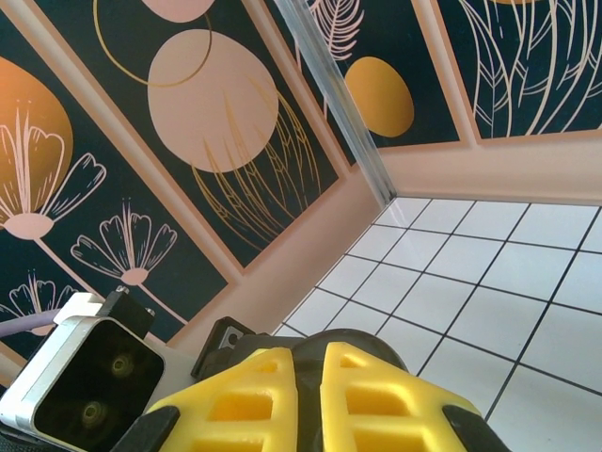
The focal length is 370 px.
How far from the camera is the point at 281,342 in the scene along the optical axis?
0.17 metres

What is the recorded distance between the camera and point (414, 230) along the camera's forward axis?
752 mm

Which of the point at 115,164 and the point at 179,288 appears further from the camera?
the point at 179,288

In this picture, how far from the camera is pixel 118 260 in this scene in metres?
0.62

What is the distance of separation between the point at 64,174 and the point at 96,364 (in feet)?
1.75

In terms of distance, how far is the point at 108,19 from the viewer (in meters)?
0.57

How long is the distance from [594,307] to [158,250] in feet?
2.12

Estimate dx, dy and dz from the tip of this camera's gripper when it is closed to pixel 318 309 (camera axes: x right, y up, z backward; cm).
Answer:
(3.2, -11.8, -62.1)

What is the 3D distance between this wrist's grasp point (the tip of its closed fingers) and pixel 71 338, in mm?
93

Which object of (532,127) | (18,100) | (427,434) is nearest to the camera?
(427,434)

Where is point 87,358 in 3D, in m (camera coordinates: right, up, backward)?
(-0.075, -0.045, -0.131)

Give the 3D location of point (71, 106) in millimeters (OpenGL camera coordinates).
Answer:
(-349, 187, -558)

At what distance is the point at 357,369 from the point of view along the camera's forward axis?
0.253 feet

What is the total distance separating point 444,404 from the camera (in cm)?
6.3

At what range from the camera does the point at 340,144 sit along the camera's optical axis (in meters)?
0.86

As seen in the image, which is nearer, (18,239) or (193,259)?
(18,239)

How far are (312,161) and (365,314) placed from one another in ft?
1.18

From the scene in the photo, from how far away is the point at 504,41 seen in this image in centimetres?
53.5

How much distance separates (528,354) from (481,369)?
57 mm

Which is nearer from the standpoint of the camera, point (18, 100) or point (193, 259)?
point (18, 100)

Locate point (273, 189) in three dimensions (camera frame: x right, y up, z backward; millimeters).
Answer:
(-57, 83, -775)

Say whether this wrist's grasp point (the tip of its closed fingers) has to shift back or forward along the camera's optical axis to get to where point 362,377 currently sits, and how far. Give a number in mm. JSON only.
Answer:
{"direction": "back", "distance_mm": 20}

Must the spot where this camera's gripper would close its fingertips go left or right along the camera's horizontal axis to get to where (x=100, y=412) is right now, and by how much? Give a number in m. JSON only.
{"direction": "left", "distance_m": 0.075}

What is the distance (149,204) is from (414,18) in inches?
21.33

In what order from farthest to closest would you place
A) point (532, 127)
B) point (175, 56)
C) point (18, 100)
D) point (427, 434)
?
point (175, 56) → point (532, 127) → point (18, 100) → point (427, 434)

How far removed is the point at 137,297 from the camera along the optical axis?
2.111 feet

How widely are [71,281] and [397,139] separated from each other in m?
0.68
